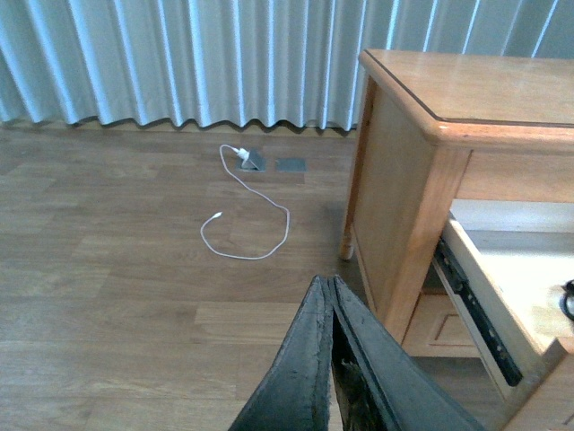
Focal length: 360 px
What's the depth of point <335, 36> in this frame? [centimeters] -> 160 cm.
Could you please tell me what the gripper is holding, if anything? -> The gripper doesn't appear to be holding anything.
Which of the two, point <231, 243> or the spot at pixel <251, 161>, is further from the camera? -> The spot at pixel <251, 161>.
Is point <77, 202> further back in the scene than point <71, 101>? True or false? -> False.
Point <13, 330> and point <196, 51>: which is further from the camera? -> Point <196, 51>.
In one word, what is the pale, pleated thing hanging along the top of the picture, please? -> Curtain
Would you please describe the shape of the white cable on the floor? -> The white cable lies in a long, winding curve.
